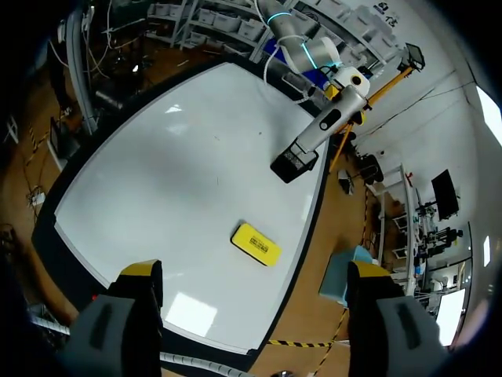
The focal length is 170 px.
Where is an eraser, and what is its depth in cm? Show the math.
Location: (256, 244)
Endpoints: (249, 255), (264, 235)
Span in pixels = sqrt((264 - 249)^2 + (255 - 235)^2) = 25 px
Actual span ≈ 5.3 cm
Depth = focal length * actual span / span in pixels = 170 * 5.3 / 25 = 36.0 cm
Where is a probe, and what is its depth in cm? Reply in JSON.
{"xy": [332, 117], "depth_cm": 26.6}
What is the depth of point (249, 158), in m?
0.437
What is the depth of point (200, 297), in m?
0.272
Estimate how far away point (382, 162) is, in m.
2.340
